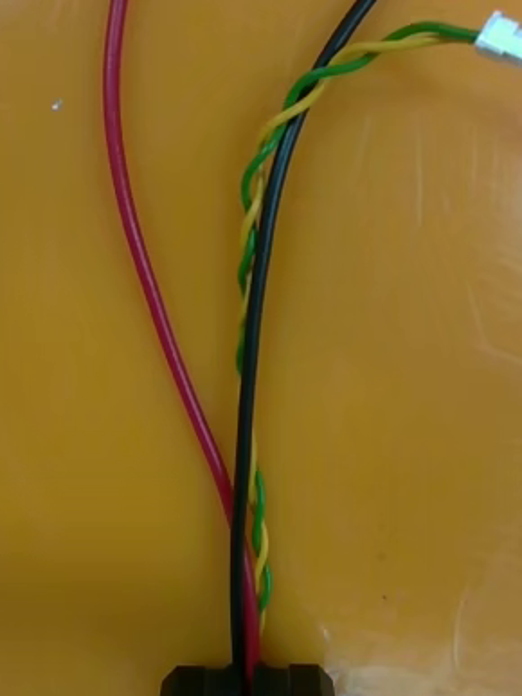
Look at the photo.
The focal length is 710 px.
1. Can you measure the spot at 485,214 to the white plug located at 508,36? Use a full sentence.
The spot at 485,214 and the white plug located at 508,36 are 2.0 centimetres apart.
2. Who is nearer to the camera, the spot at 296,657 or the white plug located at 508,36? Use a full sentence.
Comparing the spot at 296,657 with the white plug located at 508,36, the nearer to the camera is the white plug located at 508,36.
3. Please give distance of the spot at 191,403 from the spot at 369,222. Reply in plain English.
Straight-line distance, the spot at 191,403 to the spot at 369,222: 3.1 centimetres.
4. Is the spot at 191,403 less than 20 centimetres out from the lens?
yes
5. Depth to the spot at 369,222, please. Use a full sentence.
The spot at 369,222 appears at a camera distance of 8.5 centimetres.
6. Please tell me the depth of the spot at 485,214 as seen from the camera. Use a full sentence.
The distance from the camera to the spot at 485,214 comes out to 8.6 centimetres.
